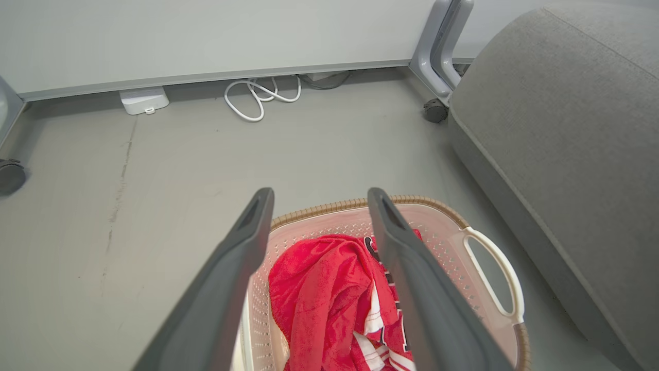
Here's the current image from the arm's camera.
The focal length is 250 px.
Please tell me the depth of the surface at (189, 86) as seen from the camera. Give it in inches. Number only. 25
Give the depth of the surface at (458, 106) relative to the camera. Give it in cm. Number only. 51
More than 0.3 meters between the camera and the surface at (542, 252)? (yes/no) yes
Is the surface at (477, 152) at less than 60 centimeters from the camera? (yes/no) yes
